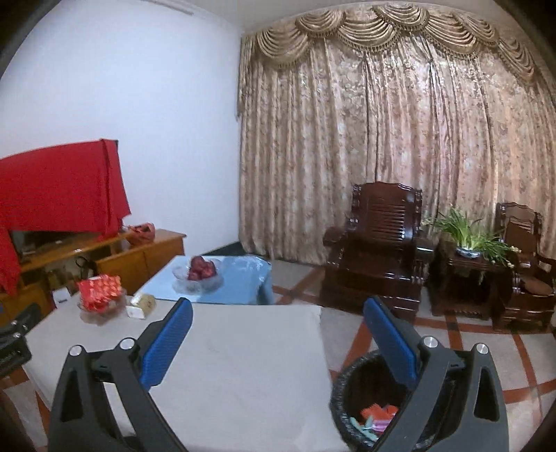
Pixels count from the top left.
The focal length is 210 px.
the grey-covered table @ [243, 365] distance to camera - 0.5 m
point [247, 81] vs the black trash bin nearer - the black trash bin
